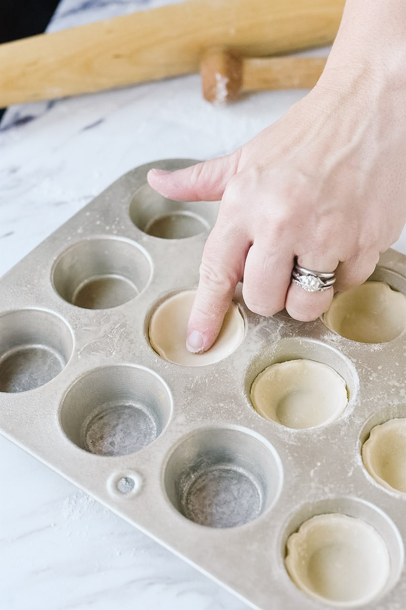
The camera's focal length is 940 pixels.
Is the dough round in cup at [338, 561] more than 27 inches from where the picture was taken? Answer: No.
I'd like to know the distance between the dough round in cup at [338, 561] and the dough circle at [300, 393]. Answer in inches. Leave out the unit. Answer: 3.5
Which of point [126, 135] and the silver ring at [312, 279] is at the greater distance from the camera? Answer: point [126, 135]
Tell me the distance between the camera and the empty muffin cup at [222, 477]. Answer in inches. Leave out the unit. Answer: 16.5
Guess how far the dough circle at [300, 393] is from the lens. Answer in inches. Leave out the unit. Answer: 17.5
